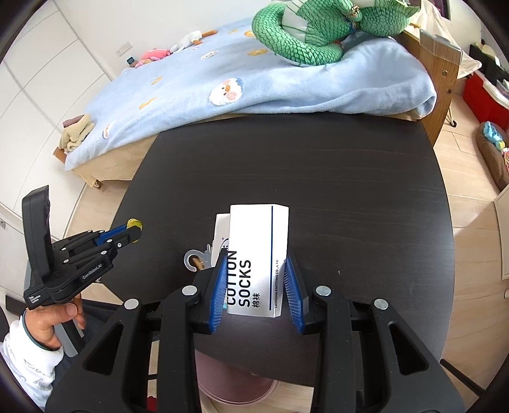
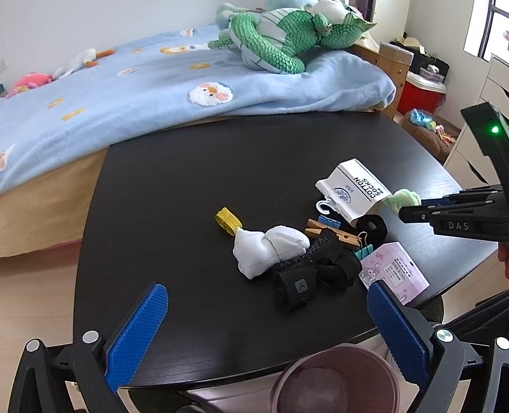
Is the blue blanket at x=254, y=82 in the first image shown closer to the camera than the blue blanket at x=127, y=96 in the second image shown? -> yes
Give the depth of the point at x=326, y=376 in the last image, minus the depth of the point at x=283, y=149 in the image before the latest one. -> 5.1 inches
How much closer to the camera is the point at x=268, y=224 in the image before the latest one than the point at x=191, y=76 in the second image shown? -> 16.9 inches
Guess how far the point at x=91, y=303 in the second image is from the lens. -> 7.7 inches
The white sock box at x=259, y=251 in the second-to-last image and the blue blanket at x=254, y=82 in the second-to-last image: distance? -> 13.6 inches
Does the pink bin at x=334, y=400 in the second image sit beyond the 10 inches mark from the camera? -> yes
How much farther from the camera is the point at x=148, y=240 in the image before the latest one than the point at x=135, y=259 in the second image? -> 2.1 inches
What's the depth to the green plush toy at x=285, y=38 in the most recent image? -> 18.0 inches
